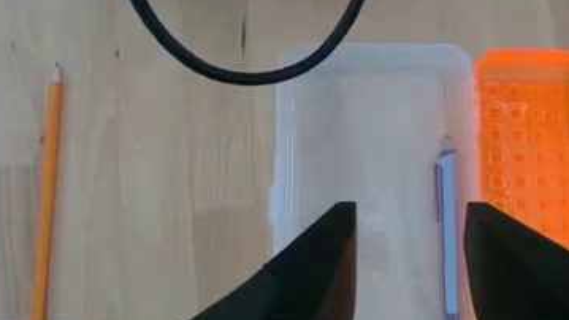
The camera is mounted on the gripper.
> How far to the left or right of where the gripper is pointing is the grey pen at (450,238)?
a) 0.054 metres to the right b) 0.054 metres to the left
a
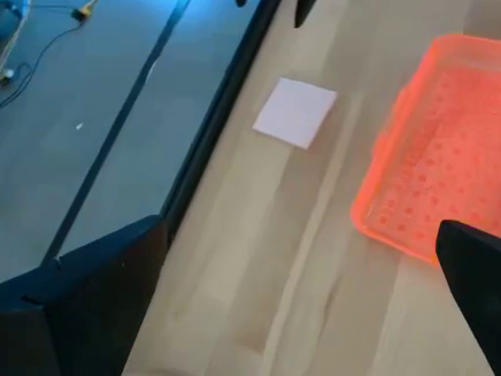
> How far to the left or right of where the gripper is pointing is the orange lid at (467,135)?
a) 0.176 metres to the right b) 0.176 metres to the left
a
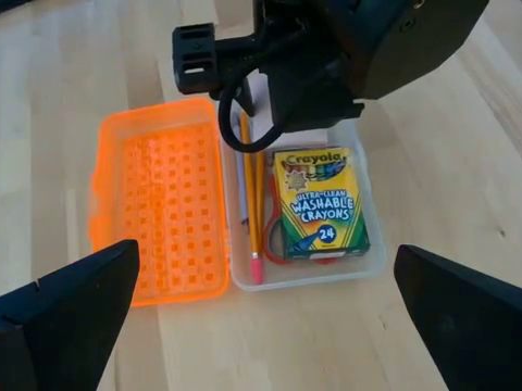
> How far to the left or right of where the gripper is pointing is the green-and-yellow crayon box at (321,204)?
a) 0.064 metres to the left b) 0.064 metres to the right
b
